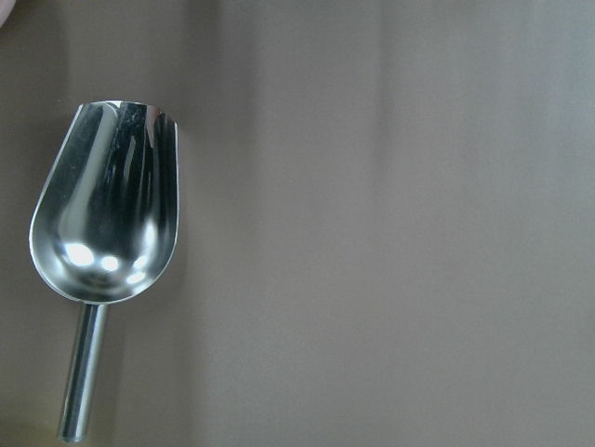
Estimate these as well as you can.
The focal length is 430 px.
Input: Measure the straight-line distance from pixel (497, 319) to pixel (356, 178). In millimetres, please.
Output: Roughly 164 millimetres in a straight line.
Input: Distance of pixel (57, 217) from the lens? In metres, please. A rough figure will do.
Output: Around 0.29 metres.
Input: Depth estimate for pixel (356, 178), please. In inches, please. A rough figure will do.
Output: Somewhere near 13 inches.
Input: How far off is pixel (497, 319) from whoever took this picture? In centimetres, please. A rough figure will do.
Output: It's about 35 centimetres away.
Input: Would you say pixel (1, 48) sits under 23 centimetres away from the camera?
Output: no
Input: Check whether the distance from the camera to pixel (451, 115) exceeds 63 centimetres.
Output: no
